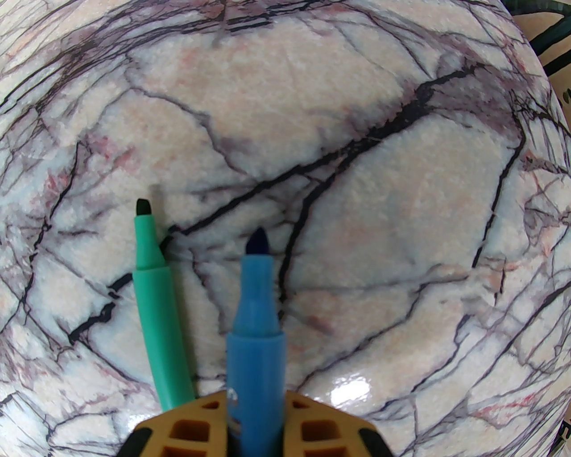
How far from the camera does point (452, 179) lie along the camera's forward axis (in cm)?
10.7

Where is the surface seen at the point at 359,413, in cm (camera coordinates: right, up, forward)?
(4.5, -8.1, 10.8)

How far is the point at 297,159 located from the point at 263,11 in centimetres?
7.8

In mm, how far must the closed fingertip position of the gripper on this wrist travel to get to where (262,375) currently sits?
35

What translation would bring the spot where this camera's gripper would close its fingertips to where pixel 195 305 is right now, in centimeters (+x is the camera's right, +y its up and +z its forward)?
(-2.6, 2.1, 2.2)

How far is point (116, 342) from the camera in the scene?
0.113 metres

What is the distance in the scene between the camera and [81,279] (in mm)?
114

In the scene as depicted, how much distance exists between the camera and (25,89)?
4.64 inches

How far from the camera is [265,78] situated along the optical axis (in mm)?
111

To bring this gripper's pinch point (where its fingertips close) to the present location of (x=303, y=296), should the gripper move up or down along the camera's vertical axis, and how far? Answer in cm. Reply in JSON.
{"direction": "up", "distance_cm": 2.5}

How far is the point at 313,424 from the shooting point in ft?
0.214

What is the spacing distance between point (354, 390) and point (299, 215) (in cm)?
7.7

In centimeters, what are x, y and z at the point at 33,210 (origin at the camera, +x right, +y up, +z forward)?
(-11.1, 1.0, 11.6)

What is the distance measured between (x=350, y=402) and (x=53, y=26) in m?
0.269

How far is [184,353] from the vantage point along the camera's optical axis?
0.343 ft

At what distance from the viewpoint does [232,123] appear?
11.2cm

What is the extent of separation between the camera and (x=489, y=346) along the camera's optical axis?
0.105 metres

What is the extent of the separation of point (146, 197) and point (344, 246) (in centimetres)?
7.9

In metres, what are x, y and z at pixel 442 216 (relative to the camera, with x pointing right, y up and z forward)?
(0.078, 0.006, 0.108)

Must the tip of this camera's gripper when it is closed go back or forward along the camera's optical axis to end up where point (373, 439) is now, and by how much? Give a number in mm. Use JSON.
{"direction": "back", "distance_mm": 35}

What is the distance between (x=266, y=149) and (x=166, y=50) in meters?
0.069

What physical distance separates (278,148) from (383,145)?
0.141 feet
